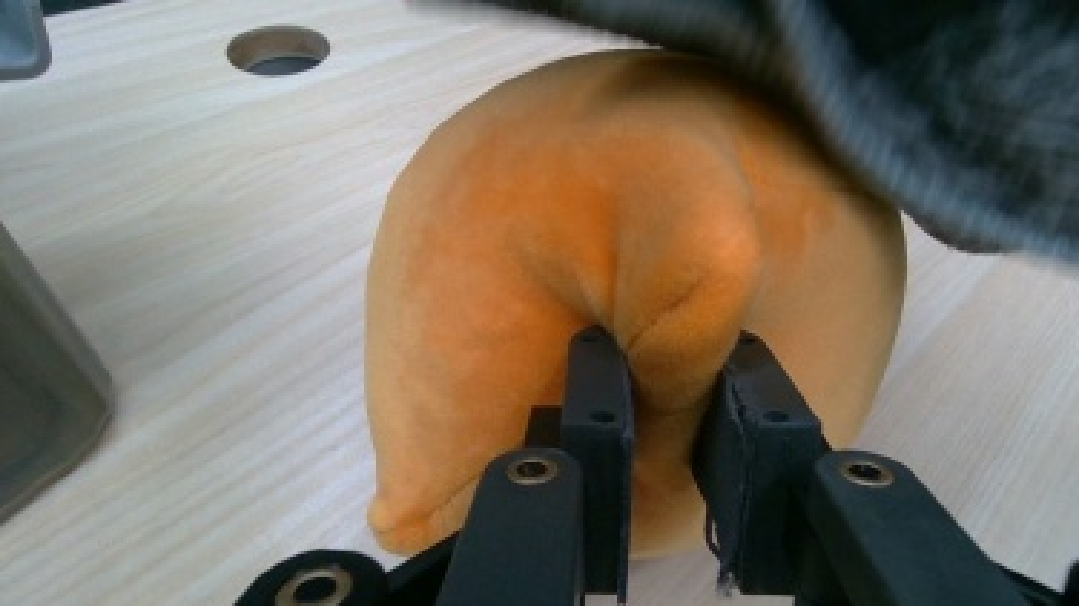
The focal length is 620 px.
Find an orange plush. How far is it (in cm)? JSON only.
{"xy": [618, 199], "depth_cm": 8.6}
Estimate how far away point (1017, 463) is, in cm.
22.5
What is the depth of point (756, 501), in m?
0.07
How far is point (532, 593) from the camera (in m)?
0.05
